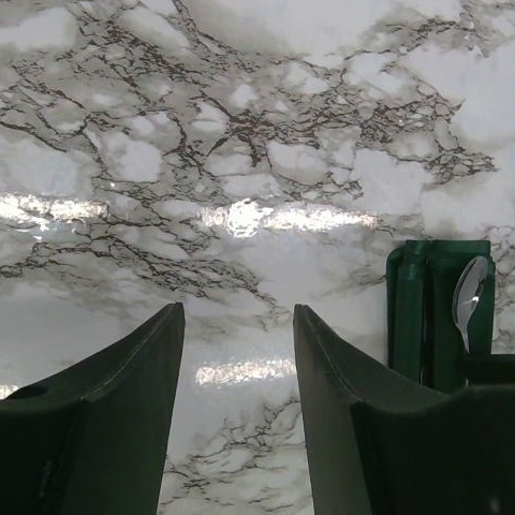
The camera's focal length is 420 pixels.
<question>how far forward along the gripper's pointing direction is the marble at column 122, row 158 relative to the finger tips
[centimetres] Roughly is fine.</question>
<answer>9 cm</answer>
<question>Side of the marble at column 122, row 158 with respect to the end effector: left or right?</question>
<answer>left</answer>
